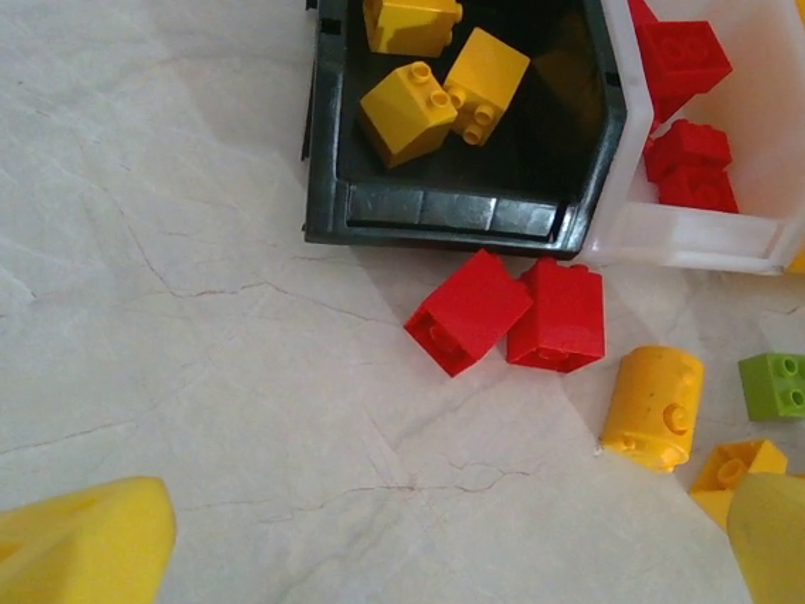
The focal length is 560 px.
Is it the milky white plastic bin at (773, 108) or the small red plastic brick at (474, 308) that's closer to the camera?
The small red plastic brick
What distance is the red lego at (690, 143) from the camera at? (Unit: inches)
About 11.5 in
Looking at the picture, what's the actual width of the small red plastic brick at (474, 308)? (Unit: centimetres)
About 3.1 cm
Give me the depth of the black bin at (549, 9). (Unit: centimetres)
About 26.5 cm
